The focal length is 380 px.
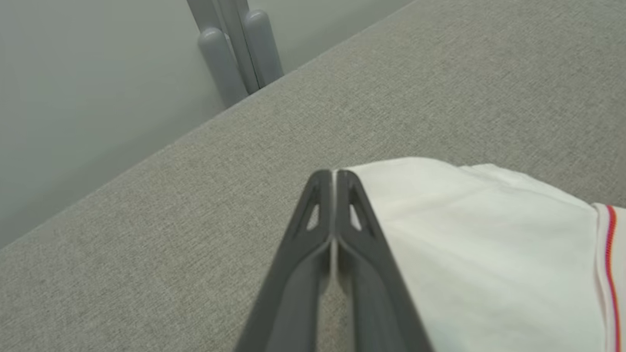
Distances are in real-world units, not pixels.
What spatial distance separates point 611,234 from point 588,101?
106 mm

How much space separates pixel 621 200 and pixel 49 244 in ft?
1.140

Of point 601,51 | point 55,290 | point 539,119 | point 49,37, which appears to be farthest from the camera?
point 49,37

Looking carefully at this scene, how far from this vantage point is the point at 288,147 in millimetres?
256

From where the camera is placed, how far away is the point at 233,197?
23.7 centimetres

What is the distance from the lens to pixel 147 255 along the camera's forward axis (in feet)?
0.729

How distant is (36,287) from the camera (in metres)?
0.222

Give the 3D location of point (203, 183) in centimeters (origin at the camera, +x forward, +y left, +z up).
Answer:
(24.9, 7.2, -0.4)

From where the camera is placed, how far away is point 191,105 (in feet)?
1.956

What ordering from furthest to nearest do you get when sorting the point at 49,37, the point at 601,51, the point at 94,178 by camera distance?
1. the point at 94,178
2. the point at 49,37
3. the point at 601,51

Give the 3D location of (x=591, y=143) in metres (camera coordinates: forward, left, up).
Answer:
(0.230, -0.177, 0.021)

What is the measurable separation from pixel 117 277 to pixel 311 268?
0.183 metres

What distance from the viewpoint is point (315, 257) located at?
7.9 centimetres

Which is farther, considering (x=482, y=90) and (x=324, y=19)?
(x=324, y=19)

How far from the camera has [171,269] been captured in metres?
0.215

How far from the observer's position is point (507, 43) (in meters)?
0.290

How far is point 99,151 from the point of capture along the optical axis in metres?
0.552

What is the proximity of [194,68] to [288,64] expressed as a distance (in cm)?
16.7

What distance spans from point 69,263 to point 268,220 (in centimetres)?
12.3

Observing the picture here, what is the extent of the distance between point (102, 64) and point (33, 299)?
0.344 m

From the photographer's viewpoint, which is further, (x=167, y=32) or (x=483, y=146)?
(x=167, y=32)

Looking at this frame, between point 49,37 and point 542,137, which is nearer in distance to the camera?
point 542,137

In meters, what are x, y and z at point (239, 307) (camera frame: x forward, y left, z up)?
(0.198, 0.038, -0.068)
